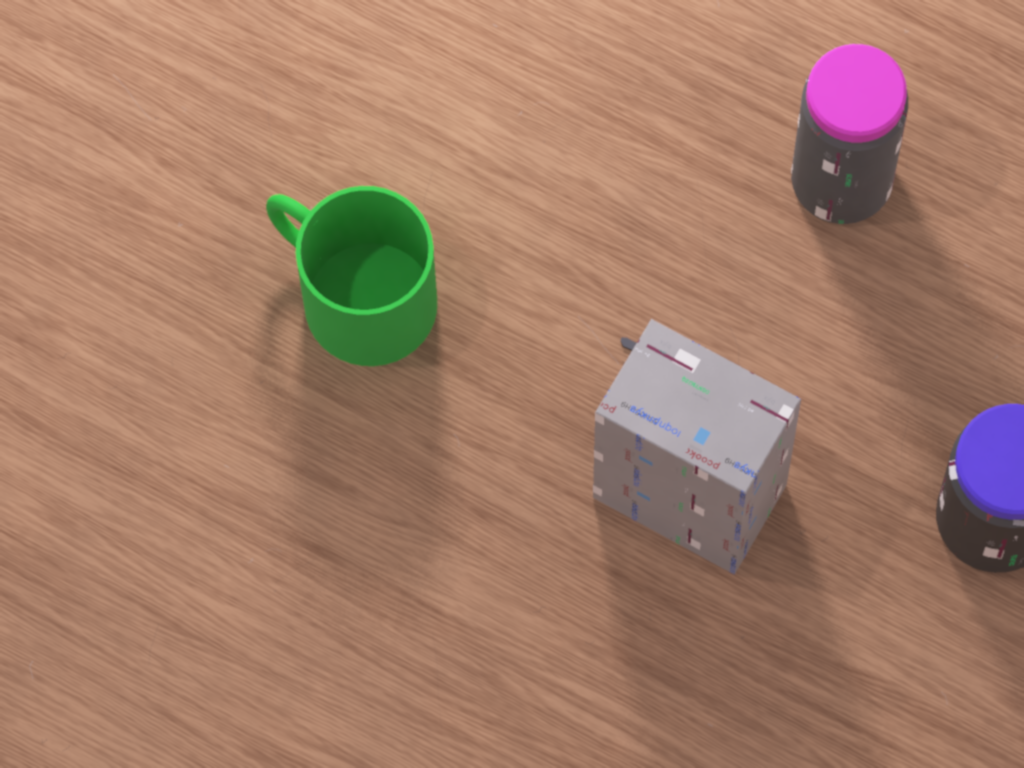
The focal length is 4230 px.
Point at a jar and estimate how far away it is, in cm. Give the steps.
Position in the image: (849, 134)
Edges: (798, 123), (900, 144)
Size in the image = √((900 − 798)² + (144 − 123)²) = 104 px
True size ≈ 6.4 cm
Distance from the camera = focal length × true size ÷ size in the image = 4230 × 6.4 ÷ 104 = 260.3 cm
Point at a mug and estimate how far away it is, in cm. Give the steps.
Position in the image: (362, 272)
Edges: (301, 290), (432, 242)
Size in the image = √((432 − 301)² + (290 − 242)²) = 140 px
True size ≈ 9.1 cm
Distance from the camera = focal length × true size ÷ size in the image = 4230 × 9.1 ÷ 140 = 274.9 cm
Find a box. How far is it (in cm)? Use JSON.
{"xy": [693, 446], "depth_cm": 247.3}
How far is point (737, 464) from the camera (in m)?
2.469
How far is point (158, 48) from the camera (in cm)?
274.1
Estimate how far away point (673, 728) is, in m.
2.590
